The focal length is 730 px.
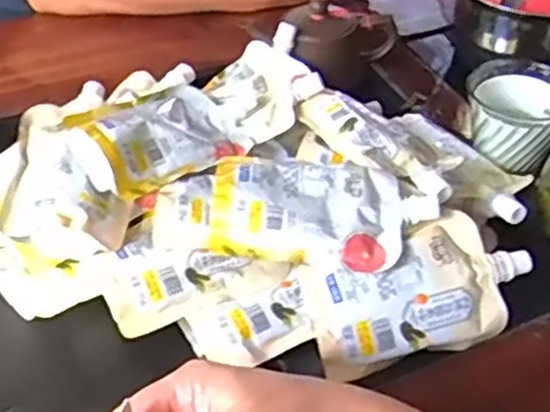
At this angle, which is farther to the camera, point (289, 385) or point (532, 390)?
point (532, 390)

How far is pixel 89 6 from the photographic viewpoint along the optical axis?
0.81 m

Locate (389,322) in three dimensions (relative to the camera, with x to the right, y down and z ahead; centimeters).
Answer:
(7.4, 7.5, 47.2)

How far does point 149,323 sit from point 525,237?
0.965 ft

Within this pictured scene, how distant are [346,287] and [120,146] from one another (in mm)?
184

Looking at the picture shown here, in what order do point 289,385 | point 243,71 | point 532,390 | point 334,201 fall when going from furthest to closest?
1. point 243,71
2. point 334,201
3. point 532,390
4. point 289,385

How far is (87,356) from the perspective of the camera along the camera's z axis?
510 millimetres

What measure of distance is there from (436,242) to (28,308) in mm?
286

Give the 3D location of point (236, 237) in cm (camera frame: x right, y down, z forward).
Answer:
(-2.5, 2.1, 47.8)

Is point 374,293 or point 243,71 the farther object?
point 243,71

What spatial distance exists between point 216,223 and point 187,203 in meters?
0.04

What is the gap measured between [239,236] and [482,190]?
0.19 metres

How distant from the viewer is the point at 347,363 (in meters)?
0.47

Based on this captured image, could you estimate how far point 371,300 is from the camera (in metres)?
0.47

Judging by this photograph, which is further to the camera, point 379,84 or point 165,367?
point 379,84

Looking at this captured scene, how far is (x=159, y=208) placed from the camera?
507 millimetres

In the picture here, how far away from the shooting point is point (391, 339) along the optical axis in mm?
472

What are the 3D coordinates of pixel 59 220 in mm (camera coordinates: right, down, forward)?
(-145, 9, 494)

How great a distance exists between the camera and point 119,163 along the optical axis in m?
0.50

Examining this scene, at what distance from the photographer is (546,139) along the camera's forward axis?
559 millimetres

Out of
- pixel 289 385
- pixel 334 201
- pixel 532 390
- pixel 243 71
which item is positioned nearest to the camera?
pixel 289 385

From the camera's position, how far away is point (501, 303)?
1.598 feet

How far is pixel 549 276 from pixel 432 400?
0.17m
